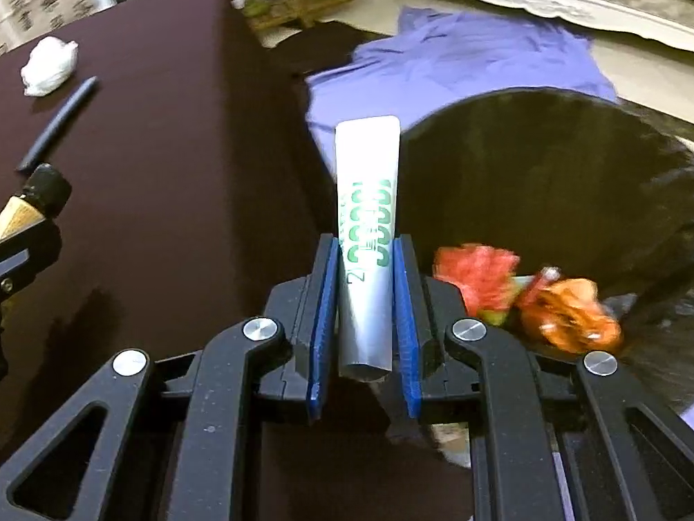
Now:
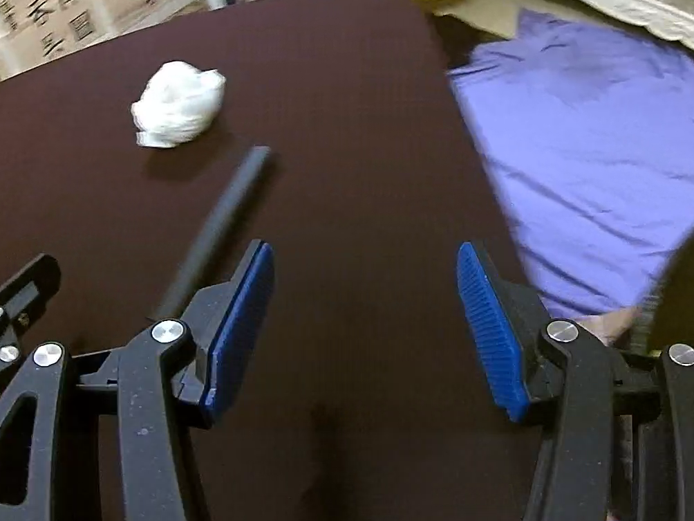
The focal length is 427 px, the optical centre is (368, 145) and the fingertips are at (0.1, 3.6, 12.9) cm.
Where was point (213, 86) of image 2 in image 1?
[71, 49]
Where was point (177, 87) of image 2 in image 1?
[49, 53]
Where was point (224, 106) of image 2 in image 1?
[80, 67]
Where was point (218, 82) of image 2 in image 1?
[74, 47]
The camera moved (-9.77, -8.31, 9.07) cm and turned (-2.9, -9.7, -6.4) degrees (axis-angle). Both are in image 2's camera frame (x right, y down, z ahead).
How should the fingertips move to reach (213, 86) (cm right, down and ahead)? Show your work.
Same point in image 1: (71, 49)
Lens distortion: too large to triangulate
Depth ≈ 22.0 cm
Right of the camera ≈ -8.4 cm
Down from the camera ≈ -3.2 cm
From the fingertips = (right, down, depth) - fingertips = (-8.4, -3.2, 22.0) - (0.1, 3.6, 12.9) = (-8.5, -6.8, 9.1) cm
Would the fingertips close on that exact spot? no
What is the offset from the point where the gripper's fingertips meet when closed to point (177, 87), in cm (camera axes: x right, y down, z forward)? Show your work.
Same point in image 1: (49, 53)
Lens distortion: too large to triangulate
Depth ≈ 20.8 cm
Right of the camera ≈ -10.1 cm
Down from the camera ≈ -3.1 cm
From the fingertips = (right, down, depth) - fingertips = (-10.1, -3.1, 20.8) - (0.1, 3.6, 12.9) = (-10.2, -6.7, 7.9) cm
Would the fingertips close on that exact spot? no
